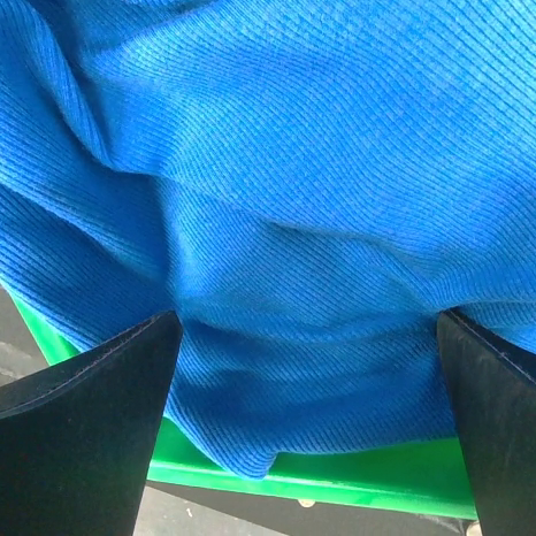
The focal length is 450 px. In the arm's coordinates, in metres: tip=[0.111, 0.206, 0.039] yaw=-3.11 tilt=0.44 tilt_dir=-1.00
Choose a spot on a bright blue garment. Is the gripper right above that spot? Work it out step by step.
Bright blue garment: pixel (311, 168)
Going straight down, the gripper lands at: (306, 322)
Error right in the image ≈ 0.009 m
Error up in the image ≈ 0.058 m
Image right, in the arm's axes = (cos(yaw), sin(yaw)) = (cos(-3.11), sin(-3.11)) = (-1.000, -0.032)
Image up, in the arm's axes = (-sin(yaw), cos(yaw)) = (0.032, -1.000)
Move = error right × image right + error up × image up = 0.009 × (-1.000, -0.032) + 0.058 × (0.032, -1.000) = (-0.007, -0.058) m
Target = tip + move = (0.111, 0.206) + (-0.007, -0.058) = (0.104, 0.148) m
Length of the move = √((-0.007)² + (-0.058)²) = 0.058 m
Lined up (within 0.02 m)? 0.058 ≥ 0.02, so no
